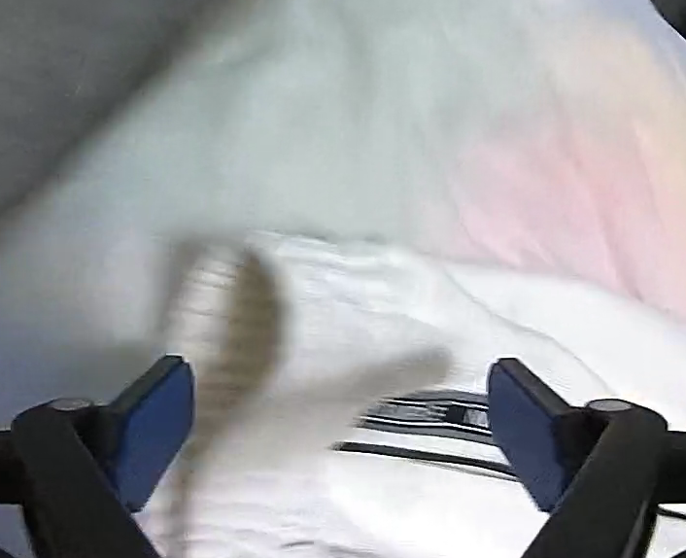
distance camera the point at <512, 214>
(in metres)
0.354
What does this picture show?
A blurry view between two dark gripper fingers with blue pads shows white fabric with black stripes lying on soft pastel-coloured bedding.
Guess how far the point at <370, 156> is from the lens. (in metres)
0.322
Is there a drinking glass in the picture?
No, there isn't.
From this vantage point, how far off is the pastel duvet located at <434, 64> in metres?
0.362
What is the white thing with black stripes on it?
A piece of white fabric, possibly clothing.
